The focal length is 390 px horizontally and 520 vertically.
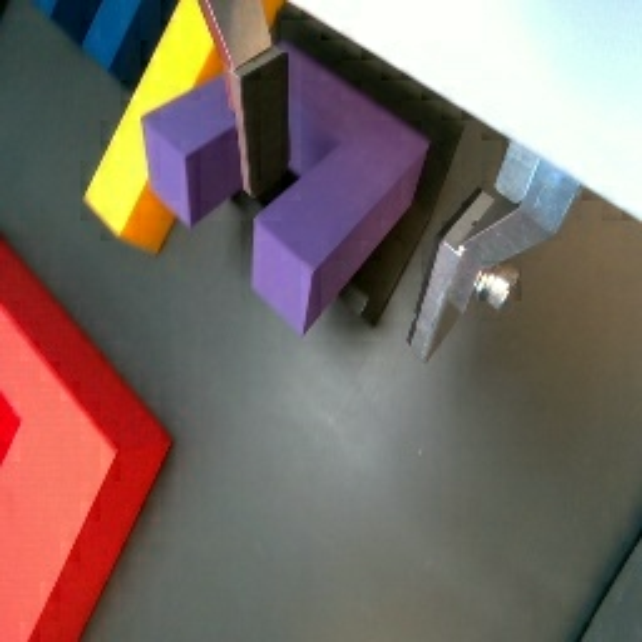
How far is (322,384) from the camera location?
237mm

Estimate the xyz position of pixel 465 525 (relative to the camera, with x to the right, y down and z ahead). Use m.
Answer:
(0.081, 0.081, 0.208)

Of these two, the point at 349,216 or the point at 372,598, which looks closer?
the point at 349,216

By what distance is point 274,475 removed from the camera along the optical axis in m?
0.24

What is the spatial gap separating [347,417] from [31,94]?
0.33 meters

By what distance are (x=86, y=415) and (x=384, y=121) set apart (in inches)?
7.92

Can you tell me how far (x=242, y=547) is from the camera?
0.24m

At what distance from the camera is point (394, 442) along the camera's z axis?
0.728 feet

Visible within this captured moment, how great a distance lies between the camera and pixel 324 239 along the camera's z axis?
154mm

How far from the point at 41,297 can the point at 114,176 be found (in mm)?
98

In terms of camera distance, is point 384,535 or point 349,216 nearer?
point 349,216

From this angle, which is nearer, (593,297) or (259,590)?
(593,297)

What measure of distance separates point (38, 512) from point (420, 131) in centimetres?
26.1

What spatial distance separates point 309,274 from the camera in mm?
147

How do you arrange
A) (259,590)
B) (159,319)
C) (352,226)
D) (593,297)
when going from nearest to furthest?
(352,226)
(593,297)
(259,590)
(159,319)

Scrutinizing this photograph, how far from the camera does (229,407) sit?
25.2 cm

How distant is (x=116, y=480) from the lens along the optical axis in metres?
0.22

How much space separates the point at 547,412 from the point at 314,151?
6.22 inches

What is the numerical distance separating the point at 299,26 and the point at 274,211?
4.42 inches

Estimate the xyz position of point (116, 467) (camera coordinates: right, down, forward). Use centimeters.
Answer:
(-10.9, 6.0, 21.5)

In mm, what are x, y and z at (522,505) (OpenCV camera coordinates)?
(108, 70, 201)

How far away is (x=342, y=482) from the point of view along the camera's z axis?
22.8 cm

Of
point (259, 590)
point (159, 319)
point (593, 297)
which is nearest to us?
point (593, 297)
